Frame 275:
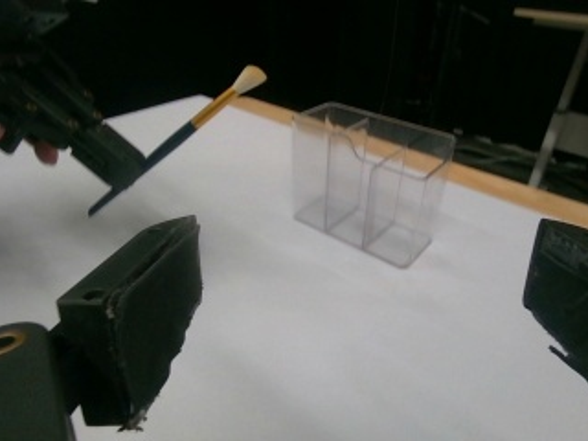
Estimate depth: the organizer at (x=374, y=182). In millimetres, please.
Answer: 311
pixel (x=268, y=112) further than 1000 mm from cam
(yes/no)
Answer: no
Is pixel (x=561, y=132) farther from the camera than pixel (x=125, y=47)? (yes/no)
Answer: yes
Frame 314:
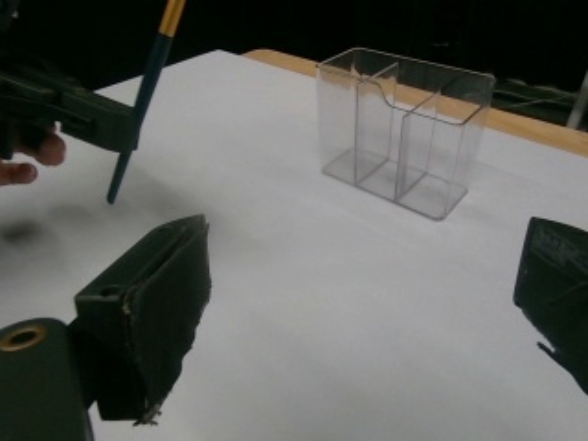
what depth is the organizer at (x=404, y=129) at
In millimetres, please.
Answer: 290
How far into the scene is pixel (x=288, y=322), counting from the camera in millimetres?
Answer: 254
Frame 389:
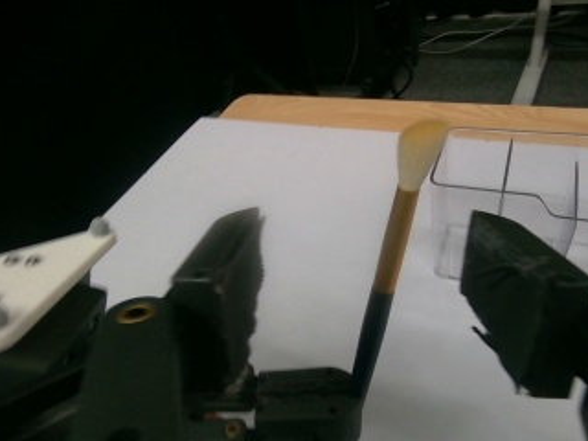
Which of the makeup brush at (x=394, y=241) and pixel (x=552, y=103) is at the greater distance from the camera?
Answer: pixel (x=552, y=103)
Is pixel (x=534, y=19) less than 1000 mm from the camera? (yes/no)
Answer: no
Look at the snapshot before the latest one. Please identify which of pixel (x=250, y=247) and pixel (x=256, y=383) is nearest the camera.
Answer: pixel (x=256, y=383)
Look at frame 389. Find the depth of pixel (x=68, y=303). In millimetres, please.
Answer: 140
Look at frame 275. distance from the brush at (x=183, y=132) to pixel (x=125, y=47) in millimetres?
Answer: 1164
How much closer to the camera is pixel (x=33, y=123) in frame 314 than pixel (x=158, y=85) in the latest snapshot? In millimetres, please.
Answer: 1063
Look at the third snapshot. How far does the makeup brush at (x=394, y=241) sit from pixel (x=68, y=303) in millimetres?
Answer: 111
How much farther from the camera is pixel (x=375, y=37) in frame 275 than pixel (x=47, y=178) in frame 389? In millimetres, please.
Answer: 289
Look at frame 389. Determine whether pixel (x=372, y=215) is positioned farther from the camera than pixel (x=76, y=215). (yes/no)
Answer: no
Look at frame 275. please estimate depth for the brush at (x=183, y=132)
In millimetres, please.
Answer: 260
